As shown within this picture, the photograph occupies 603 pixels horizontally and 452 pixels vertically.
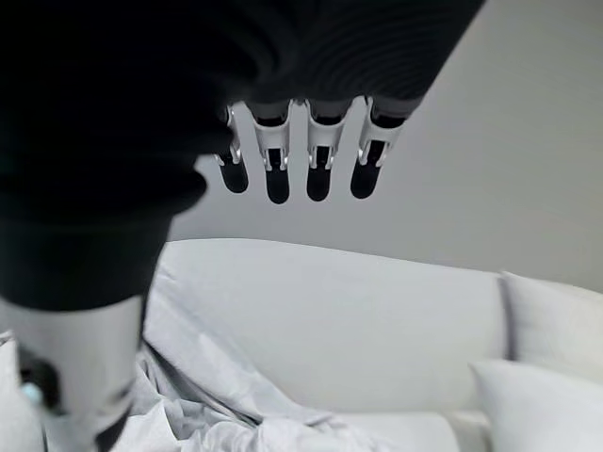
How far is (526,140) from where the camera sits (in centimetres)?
71.5

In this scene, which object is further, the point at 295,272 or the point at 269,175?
the point at 295,272

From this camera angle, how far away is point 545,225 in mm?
746

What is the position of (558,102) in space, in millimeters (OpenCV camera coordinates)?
(654, -334, 712)

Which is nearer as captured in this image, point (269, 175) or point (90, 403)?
point (90, 403)

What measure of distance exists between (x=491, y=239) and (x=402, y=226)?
0.231m

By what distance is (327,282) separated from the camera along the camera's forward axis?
2.100 feet

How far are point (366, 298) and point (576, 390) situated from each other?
351 millimetres

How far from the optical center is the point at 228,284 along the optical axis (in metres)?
0.593

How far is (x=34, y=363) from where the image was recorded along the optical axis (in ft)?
0.184

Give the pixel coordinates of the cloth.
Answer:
[206,414]

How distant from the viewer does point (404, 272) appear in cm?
68.5

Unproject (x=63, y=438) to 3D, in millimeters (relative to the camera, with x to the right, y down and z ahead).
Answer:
(-46, 41, 61)

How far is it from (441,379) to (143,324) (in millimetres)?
721

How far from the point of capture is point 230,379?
44.2 cm

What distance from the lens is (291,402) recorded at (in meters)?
0.509

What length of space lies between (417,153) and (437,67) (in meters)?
0.694

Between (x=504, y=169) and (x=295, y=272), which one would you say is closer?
(x=295, y=272)
